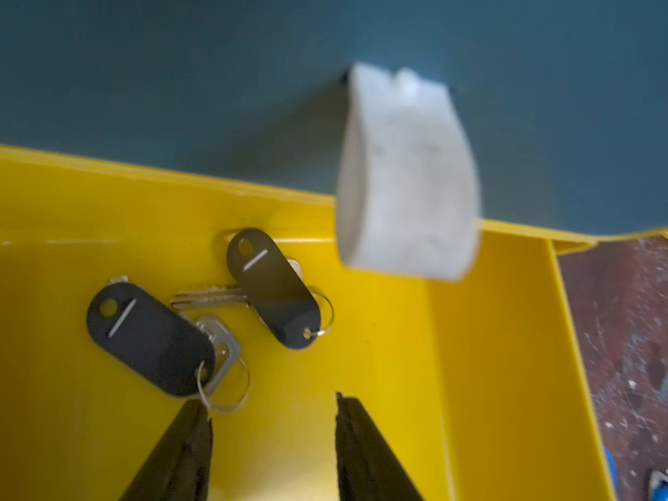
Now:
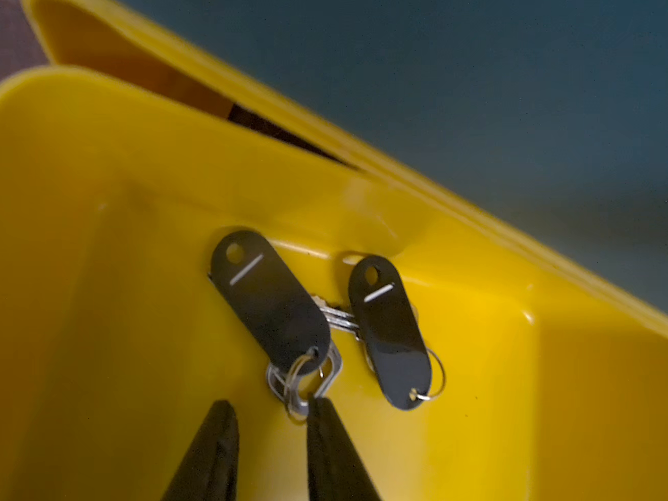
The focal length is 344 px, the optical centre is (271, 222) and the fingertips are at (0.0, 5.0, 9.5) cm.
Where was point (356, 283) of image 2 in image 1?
[233, 259]
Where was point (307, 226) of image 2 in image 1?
[182, 222]
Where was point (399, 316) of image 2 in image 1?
[279, 275]
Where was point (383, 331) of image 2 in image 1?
[268, 291]
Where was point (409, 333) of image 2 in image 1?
[292, 287]
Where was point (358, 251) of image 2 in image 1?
[232, 228]
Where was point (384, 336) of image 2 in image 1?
[270, 296]
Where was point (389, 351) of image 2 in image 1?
[278, 306]
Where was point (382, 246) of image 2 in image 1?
[253, 217]
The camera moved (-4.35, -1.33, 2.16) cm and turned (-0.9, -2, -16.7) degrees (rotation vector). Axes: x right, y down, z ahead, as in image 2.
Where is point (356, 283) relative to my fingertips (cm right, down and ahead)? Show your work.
In image 1: (233, 259)
Lens distortion: small
Corrected for the turn = (233, 259) rotated by (0.9, 2, 16.7) degrees = (237, 243)
Shift in x = 237 - 356 = -119 px
Pixels from centre = 237 - 271 = -34 px
Depth = (focal length × move right - pixels from centre × move ahead) / shift = (344 × (-4.35) - (-34) × 2.16) / (-119) = (-1496.4 - (-73.44)) / (-119) = -1422.96 / (-119) = 12.0 cm
Right of the camera = (x - centre x) × depth / focal length = (356 - 271) × 12.0 / 344 = 3.0 cm
Down from the camera = (y - centre y) × depth / focal length = (283 - 222) × 12.0 / 344 = 2.1 cm
Offset = (right, down, depth) - fingertips = (3.0, 2.1, 12.0) - (0.0, 5.0, 9.5) = (3.0, -2.9, 2.5) cm
Between the fingers? no
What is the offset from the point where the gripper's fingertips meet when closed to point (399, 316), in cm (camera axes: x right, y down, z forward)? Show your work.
In image 1: (279, 275)
Lens distortion: small
Corrected for the turn = (279, 275) rotated by (0.9, 2, 16.7) degrees = (276, 271)
Shift in x = 276 - 399 = -123 px
Pixels from centre = 276 - 271 = 5 px
Depth = (focal length × move right - pixels from centre × move ahead) / shift = (344 × (-4.35) - 5 × 2.16) / (-123) = (-1496.4 - 10.8) / (-123) = -1507.2 / (-123) = 12.3 cm
Right of the camera ≈ 4.6 cm
Down from the camera ≈ 3.2 cm
Offset = (right, down, depth) - fingertips = (4.6, 3.2, 12.3) - (0.0, 5.0, 9.5) = (4.6, -1.8, 2.8) cm
Between the fingers? no
